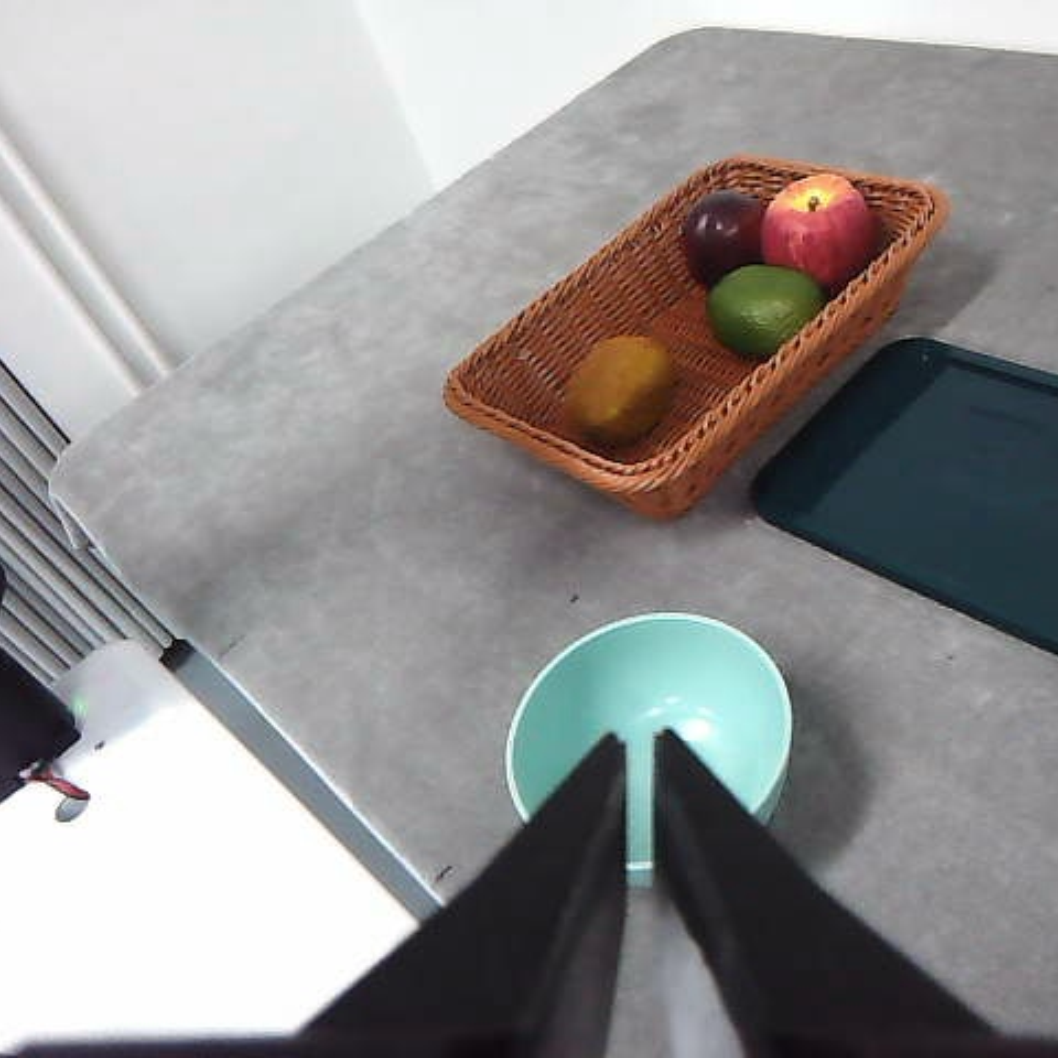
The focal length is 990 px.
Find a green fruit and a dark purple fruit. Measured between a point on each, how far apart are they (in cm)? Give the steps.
Green fruit: at (768, 307), depth ≈ 57.9 cm
Dark purple fruit: at (724, 232), depth ≈ 63.1 cm
Gap across the image ≈ 6.3 cm
Depth gap = 63.1 − 57.9 = 5.2 cm
Total distance = √(gap across the image² + depth gap²) = √(6.3² + 5.2²) = 8.2 cm
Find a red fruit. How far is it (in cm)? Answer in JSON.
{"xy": [821, 228], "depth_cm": 58.7}
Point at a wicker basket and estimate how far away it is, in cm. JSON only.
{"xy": [549, 386], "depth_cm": 64.4}
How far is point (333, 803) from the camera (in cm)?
49.5
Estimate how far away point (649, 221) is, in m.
0.663
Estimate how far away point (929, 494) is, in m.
0.520
